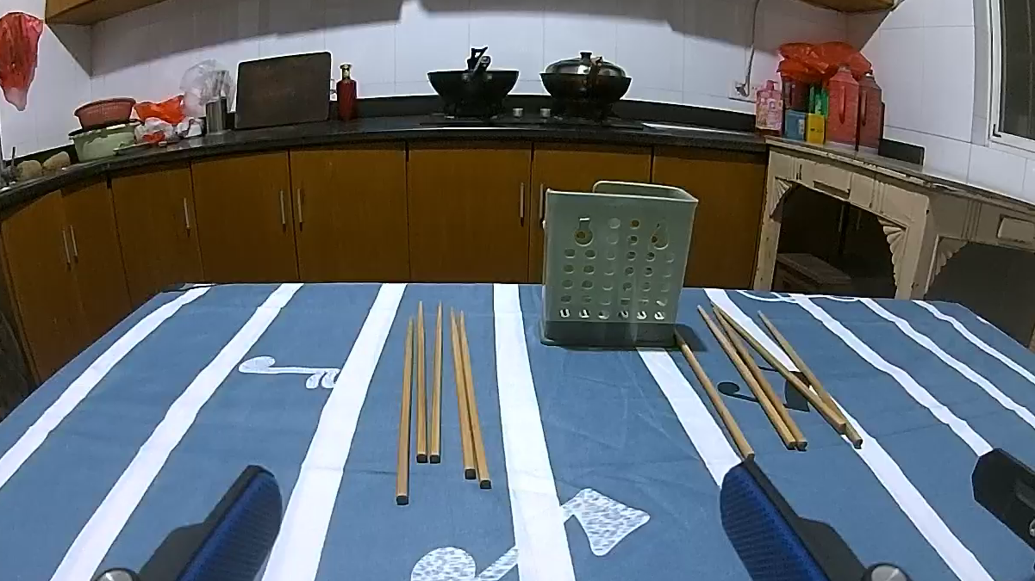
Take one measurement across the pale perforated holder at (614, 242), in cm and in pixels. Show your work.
Physical size ~ 12.8 cm
Edge pixels: (544, 262), (685, 266)
Apparent size = sqrt((685 - 544)**2 + (266 - 262)**2) = 141 px
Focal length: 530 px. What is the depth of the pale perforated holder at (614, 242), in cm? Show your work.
Depth = focal length * physical size / apparent size = 530 * 12.8 / 141 = 48.1 cm
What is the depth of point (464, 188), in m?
1.56
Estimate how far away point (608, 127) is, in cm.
156.7
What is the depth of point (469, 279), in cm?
168.7
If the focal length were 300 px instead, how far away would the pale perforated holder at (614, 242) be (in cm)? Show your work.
Depth = focal length * physical size / apparent size = 300 * 12.8 / 141 = 27.2 cm
